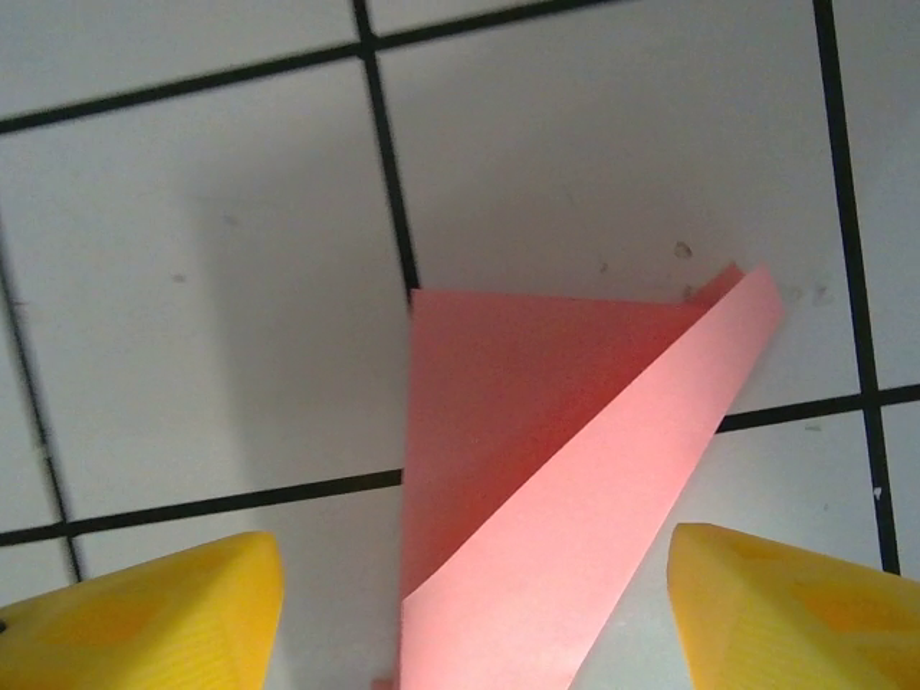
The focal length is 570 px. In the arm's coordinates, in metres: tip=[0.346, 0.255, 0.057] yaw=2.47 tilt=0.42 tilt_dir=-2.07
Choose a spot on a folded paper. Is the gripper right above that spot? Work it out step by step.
Folded paper: at (575, 475)
Where the gripper would land: (482, 498)
Offset right in the picture ≈ 0.020 m
Offset up in the picture ≈ 0.005 m
Picture right, in the arm's axes = (cos(yaw), sin(yaw)) = (cos(2.47), sin(2.47)) = (-0.783, 0.622)
Picture up, in the arm's axes = (-sin(yaw), cos(yaw)) = (-0.622, -0.783)
Move = offset right * picture right + offset up * picture up = 0.020 * (-0.783, 0.622) + 0.005 * (-0.622, -0.783) = (-0.019, 0.009) m
Target = tip + move = (0.346, 0.255) + (-0.019, 0.009) = (0.327, 0.264) m
Length of the move = sqrt((-0.019)^2 + 0.009^2) = 0.021 m
Lined up (within 0.02 m)? 0.021 >= 0.02, so no
